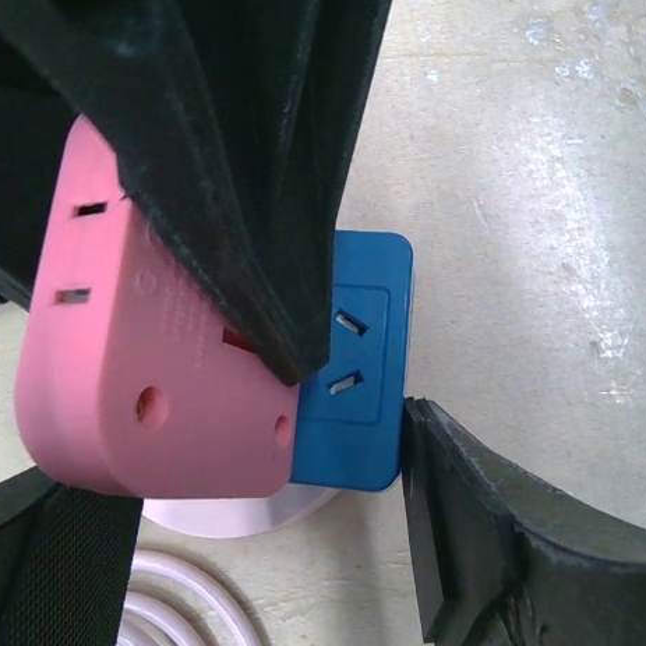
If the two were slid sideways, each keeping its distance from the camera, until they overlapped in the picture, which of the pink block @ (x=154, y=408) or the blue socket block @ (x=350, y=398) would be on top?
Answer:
the pink block
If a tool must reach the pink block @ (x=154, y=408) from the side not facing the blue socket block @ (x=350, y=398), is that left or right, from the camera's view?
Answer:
left
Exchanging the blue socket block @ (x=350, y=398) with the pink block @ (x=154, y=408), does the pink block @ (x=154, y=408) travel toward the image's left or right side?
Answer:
right
